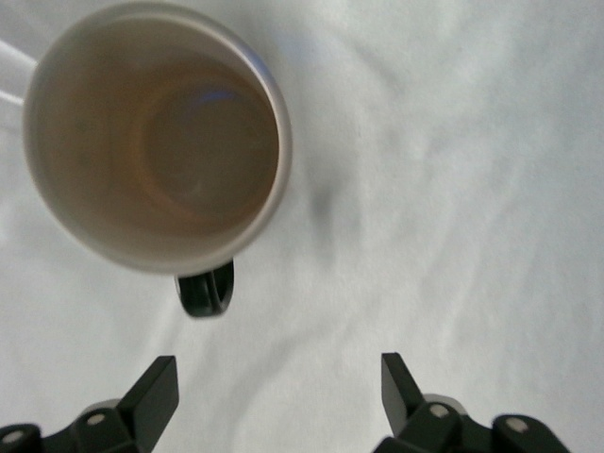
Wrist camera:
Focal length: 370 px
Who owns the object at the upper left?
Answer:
I can't tell from the photo who owns it.
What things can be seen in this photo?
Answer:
A mug with a dark handle, a whitish wrinkled cloth, and two black gripper fingers.
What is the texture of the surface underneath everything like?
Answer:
It looks like pale fabric with soft wrinkles and folds.
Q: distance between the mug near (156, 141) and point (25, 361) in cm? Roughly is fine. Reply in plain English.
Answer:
I'd say 16 cm.
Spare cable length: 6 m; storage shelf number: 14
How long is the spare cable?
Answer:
6 m
